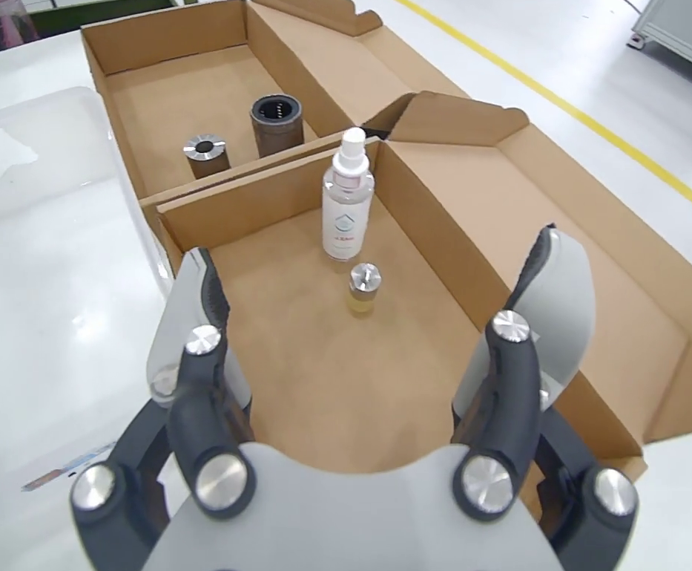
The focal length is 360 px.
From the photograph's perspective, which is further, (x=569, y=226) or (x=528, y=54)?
(x=528, y=54)

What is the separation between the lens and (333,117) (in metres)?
0.378

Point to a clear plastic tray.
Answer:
(20, 278)

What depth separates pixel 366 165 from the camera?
253 millimetres

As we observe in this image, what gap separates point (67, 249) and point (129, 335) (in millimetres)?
117

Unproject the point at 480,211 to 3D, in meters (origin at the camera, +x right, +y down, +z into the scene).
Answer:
(0.126, -0.068, 0.322)

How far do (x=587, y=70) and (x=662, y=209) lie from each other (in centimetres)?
108.0

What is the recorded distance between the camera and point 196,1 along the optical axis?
0.656 meters

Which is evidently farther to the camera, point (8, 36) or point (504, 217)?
point (8, 36)

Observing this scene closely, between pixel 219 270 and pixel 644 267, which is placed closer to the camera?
pixel 219 270

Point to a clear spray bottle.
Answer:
(348, 203)

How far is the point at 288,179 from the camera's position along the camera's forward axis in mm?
324

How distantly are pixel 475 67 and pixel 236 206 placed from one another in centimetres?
186.0

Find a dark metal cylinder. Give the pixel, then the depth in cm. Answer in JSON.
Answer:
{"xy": [273, 124], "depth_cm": 33.2}

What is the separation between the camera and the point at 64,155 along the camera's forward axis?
341 millimetres

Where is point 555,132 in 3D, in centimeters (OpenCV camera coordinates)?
(94.0, -68.2, 145.0)

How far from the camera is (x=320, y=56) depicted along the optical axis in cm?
42.7

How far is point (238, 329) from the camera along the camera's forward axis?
0.315 meters

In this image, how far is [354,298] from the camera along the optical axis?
30.7 centimetres

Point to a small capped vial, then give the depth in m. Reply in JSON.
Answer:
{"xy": [363, 290], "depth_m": 0.289}

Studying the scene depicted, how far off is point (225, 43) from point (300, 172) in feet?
1.104
